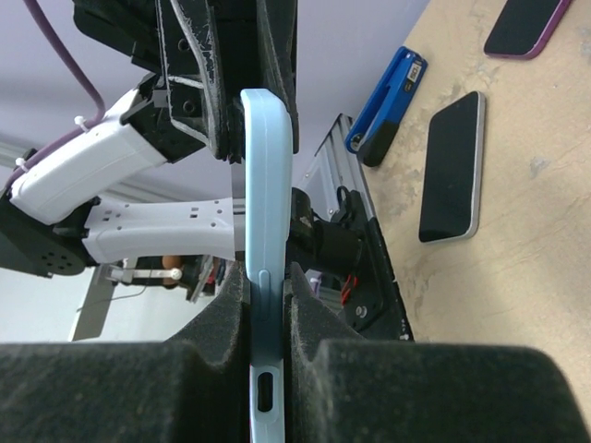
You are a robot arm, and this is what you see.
**Give me the depth of point (264, 44). (in centimeters)**
18.0 cm

**What's the camera's distance to point (534, 167)? (in centimeters)**
32.1 cm

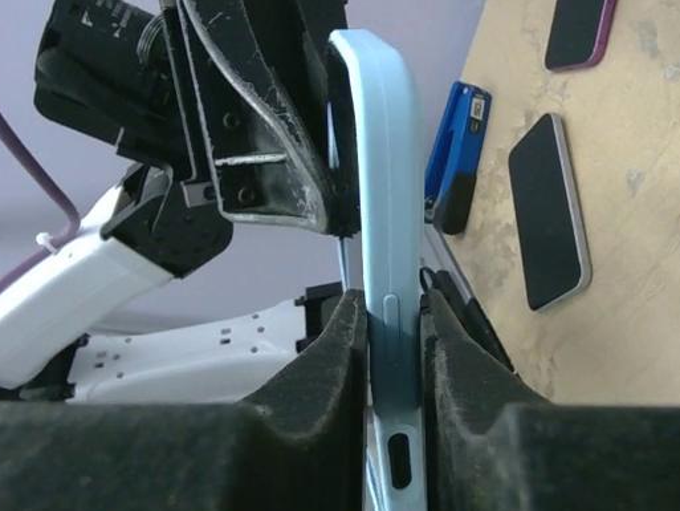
**Give me the depth of point (674, 96). (in centimeters)**
31.7 cm

**What's the camera's distance to point (77, 202)? (in centimeters)**
70.1 cm

